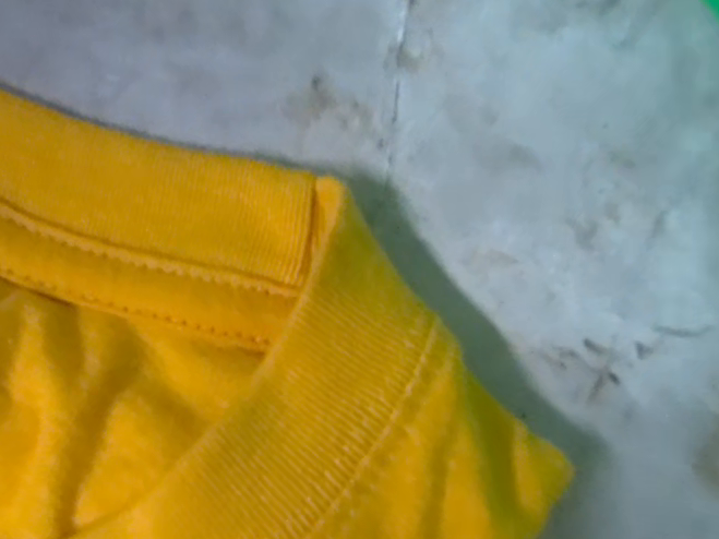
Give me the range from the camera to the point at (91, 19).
Roughly 5.1 inches from the viewpoint.
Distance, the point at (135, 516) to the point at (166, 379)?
They're about 0.9 inches apart.
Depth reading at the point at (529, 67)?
I'd estimate 5.1 inches.
